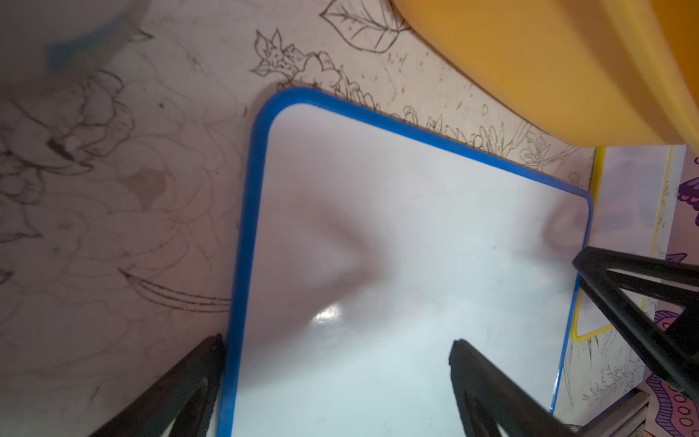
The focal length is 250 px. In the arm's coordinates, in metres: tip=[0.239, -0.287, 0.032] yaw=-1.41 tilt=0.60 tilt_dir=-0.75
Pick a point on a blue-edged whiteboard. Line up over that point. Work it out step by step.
Blue-edged whiteboard: pixel (411, 244)
Where the gripper would land: (315, 324)
Gap right in the picture: about 0.057 m
Gap up in the picture: about 0.029 m
Picture right, in the arm's axes = (cos(yaw), sin(yaw)) = (cos(-1.41), sin(-1.41)) = (0.160, -0.987)
Picture up, in the arm's axes = (-sin(yaw), cos(yaw)) = (0.987, 0.160)
Move = gap right * picture right + gap up * picture up = 0.057 * (0.160, -0.987) + 0.029 * (0.987, 0.160) = (0.038, -0.052) m
Target = tip + move = (0.239, -0.287) + (0.038, -0.052) = (0.277, -0.339) m
Distance to move = sqrt(0.038^2 + (-0.052)^2) = 0.064 m
Already lined up (within 0.02 m)? 0.064 >= 0.02, so no
